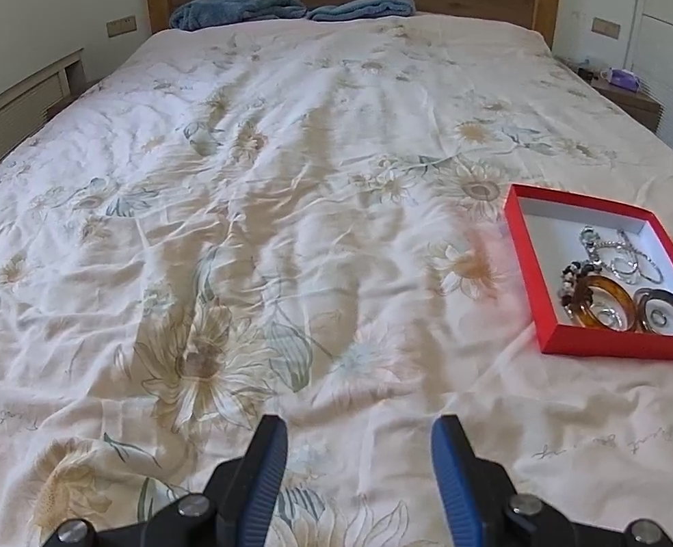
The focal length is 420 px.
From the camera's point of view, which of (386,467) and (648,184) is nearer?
(386,467)

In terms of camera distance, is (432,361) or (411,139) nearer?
(432,361)

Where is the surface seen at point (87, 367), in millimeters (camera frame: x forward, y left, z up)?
(298, 207, -72)

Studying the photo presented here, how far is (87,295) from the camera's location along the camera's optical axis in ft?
1.202

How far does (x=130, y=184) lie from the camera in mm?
524

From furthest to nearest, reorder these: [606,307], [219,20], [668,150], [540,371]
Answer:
[219,20] → [668,150] → [606,307] → [540,371]

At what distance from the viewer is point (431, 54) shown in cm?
111.2

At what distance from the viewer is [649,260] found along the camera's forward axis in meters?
0.403

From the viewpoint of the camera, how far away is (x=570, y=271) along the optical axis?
37.7cm

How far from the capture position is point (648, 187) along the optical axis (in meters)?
0.512

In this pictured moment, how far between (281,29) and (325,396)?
1374 mm

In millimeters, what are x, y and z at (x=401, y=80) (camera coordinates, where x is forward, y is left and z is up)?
(874, -141, 440)

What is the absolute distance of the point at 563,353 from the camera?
0.312 m

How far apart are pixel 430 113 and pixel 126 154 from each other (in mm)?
540

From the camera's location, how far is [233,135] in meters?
0.650

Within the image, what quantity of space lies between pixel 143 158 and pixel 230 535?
680 mm

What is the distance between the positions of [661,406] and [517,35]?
4.866 feet

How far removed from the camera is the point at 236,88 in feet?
2.882

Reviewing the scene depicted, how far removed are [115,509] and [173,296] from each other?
19.9 centimetres

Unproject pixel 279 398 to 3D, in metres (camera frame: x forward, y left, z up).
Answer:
(0.298, 0.043, -0.092)

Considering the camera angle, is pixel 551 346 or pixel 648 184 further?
pixel 648 184

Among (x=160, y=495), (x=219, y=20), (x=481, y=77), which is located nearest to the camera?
(x=160, y=495)

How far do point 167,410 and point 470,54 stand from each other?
4.270ft
